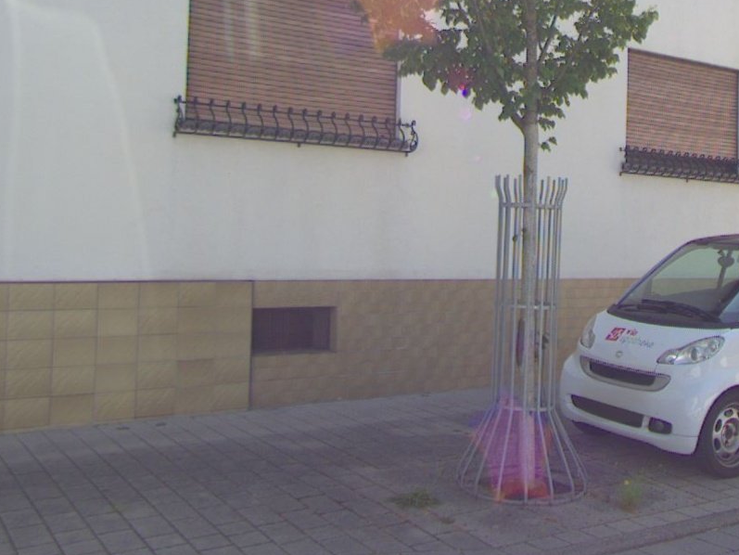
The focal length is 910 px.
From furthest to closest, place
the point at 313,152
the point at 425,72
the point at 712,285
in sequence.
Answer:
1. the point at 313,152
2. the point at 712,285
3. the point at 425,72

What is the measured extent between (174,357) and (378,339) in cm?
184

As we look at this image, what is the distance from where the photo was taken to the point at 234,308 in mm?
7722

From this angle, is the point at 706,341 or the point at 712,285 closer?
the point at 706,341

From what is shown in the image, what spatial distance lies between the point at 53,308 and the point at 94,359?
472 millimetres

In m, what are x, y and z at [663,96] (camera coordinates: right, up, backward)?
(3.42, 2.02, -10.22)

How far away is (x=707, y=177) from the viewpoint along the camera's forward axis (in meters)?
10.5

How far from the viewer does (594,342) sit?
6386mm

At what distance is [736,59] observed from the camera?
34.9ft

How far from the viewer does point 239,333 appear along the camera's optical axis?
25.5 ft

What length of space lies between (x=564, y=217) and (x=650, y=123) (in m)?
1.75

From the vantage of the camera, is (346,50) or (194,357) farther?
(346,50)

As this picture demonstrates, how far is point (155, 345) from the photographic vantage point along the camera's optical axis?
24.6ft

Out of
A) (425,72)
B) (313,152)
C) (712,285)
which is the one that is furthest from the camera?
(313,152)

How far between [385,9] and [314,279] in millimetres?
3064

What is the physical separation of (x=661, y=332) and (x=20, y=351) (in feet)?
15.0

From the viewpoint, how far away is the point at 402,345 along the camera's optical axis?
8.62 metres

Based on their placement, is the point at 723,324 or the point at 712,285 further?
the point at 712,285

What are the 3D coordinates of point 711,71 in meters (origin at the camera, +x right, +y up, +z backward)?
(4.18, 2.41, -10.61)

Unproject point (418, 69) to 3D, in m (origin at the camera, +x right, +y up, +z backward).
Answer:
(0.31, 1.24, -5.58)

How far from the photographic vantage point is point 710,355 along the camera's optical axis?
18.8 ft

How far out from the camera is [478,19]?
5.39 meters

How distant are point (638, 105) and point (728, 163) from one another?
1.62m
